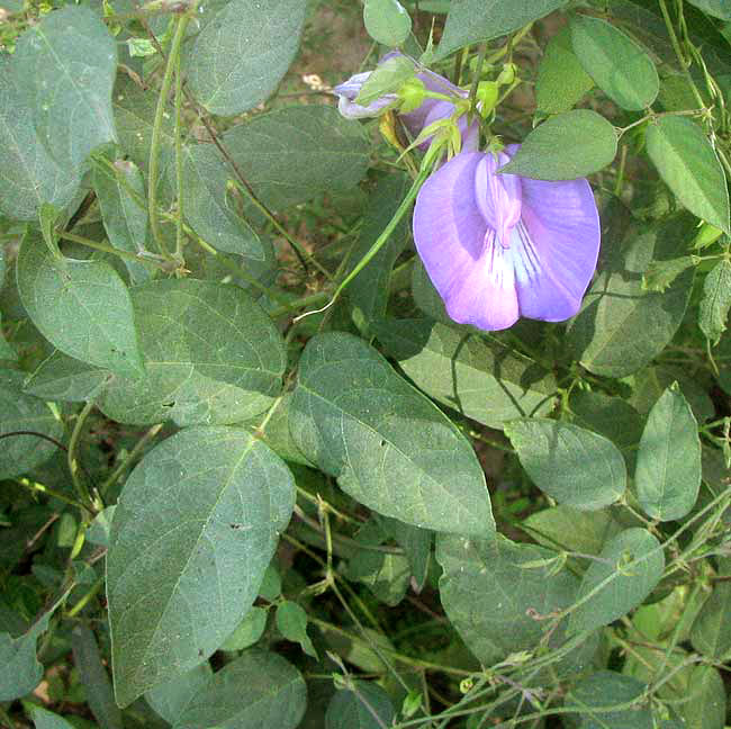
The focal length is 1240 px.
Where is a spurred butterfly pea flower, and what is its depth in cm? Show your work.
Position in the image: (506, 242)
Edge pixels: (416, 199), (589, 280)
Size in pixels = √((589 − 416)² + (280 − 199)²) = 191 px
Real size ≈ 3.6 cm
Depth = focal length × real size ÷ size in pixels = 1240 × 3.6 ÷ 191 = 23.4 cm
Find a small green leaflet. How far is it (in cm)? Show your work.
Position in the image: (386, 439)
Edge pixels: (300, 360), (487, 536)
Size in pixels = √((487 − 300)² + (536 − 360)²) = 257 px
Real size ≈ 5.2 cm
Depth = focal length × real size ÷ size in pixels = 1240 × 5.2 ÷ 257 = 25.1 cm
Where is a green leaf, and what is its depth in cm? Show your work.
Position in the image: (190, 551)
Edge pixels: (123, 704), (242, 430)
Size in pixels = √((242 − 123)² + (704 − 430)²) = 299 px
Real size ≈ 6.0 cm
Depth = focal length × real size ÷ size in pixels = 1240 × 6.0 ÷ 299 = 24.9 cm
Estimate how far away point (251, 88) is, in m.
0.257
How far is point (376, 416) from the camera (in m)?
0.253
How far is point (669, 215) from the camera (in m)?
0.280
